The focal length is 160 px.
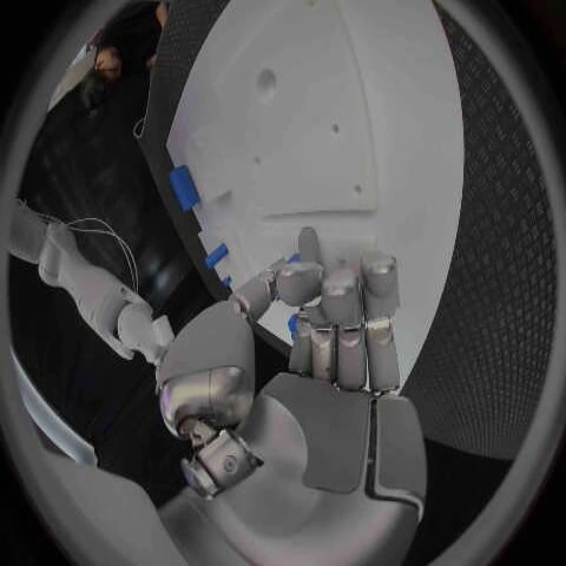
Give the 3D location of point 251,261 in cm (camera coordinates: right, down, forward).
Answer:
(-4.9, -2.6, 22.6)

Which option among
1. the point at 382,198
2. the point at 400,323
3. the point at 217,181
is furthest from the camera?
the point at 217,181

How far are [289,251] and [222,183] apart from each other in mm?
105

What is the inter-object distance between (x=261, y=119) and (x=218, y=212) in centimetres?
14.9

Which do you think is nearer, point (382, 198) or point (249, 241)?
point (382, 198)

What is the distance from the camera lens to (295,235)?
136mm

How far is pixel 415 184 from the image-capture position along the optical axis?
6.5 cm

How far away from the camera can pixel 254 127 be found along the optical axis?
0.330 feet

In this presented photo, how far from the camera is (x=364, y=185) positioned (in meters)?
0.079

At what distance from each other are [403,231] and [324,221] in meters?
0.058

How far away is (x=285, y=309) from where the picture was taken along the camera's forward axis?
0.241 metres

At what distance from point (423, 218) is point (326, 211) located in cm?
6.8

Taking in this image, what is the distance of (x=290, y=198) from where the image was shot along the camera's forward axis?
11.8 cm

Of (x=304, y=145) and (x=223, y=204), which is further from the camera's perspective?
(x=223, y=204)

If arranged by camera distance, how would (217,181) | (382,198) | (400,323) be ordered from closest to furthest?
(382,198) < (400,323) < (217,181)

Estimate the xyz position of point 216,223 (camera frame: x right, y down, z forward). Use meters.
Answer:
(-0.114, -0.079, 0.240)

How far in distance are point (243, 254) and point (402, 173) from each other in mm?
201

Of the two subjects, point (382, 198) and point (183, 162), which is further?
point (183, 162)

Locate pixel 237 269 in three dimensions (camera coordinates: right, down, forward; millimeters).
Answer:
(-79, -18, 252)

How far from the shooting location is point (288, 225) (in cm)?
14.4

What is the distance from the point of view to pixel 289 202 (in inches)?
4.73

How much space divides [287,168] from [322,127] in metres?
0.036

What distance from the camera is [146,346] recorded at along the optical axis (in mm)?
236
